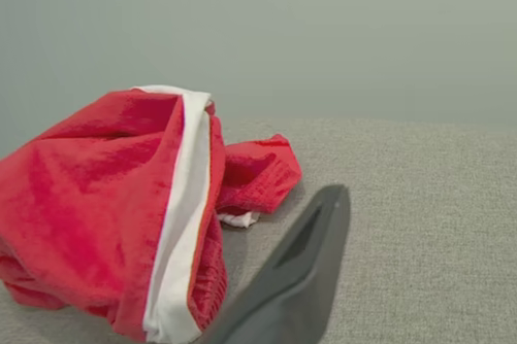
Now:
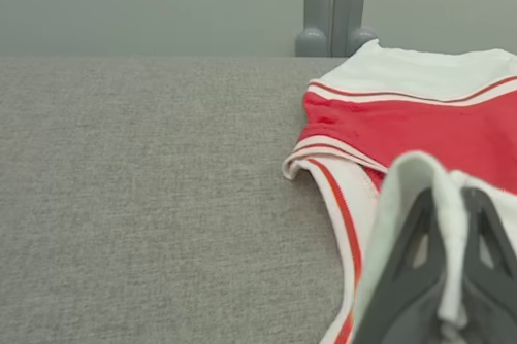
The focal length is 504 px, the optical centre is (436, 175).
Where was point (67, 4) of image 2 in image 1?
[371, 102]
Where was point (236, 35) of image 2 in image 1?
[476, 126]
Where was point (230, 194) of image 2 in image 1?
out of view
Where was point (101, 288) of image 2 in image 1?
[470, 221]
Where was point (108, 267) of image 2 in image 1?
[471, 213]
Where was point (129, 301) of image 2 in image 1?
[485, 227]
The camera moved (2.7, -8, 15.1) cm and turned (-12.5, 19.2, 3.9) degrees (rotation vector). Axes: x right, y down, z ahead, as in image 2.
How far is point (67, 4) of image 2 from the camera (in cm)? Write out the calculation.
In image 1: (371, 102)
Lens distortion: too large to triangulate
Depth by eye ≈ 52.2 cm
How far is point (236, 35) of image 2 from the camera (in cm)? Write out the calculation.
In image 1: (476, 126)
Lens distortion: small
Without the rotation = (476, 126) rotated by (12.5, -19.2, -3.9) degrees = (293, 9)
Disparity in x = 293 - 236 = 57 px
Pixels from centre = 293 - 436 = -143 px
Depth = (focal length * move right - pixels from centre * move ahead) / disparity = (504 * 2.7 - (-143) * 15.1) / 57 = (1360.8 - (-2159.3)) / 57 = 3520.1 / 57 = 61.8 cm
